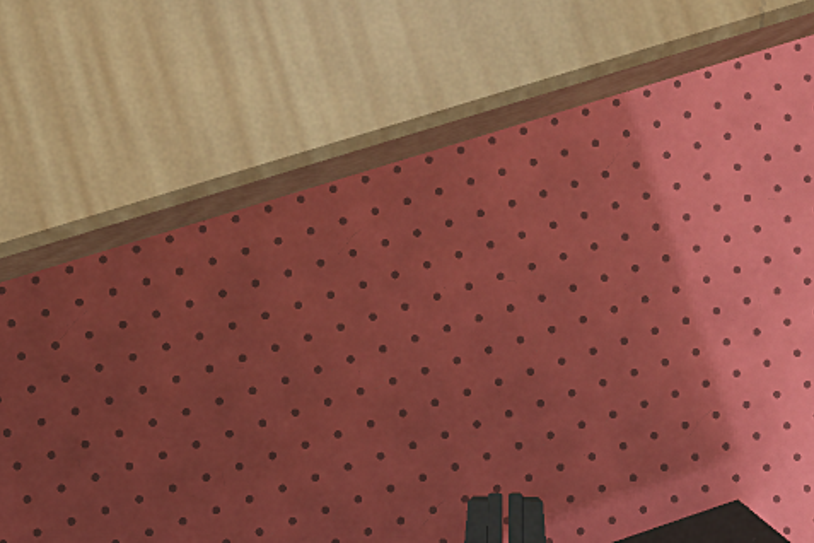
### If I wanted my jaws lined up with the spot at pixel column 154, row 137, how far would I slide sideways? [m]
Looks like 0.057 metres left.

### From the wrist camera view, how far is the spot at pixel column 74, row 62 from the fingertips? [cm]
It measures 9.9 centimetres.

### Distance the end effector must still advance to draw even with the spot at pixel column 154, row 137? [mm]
About 42 millimetres, forward only.

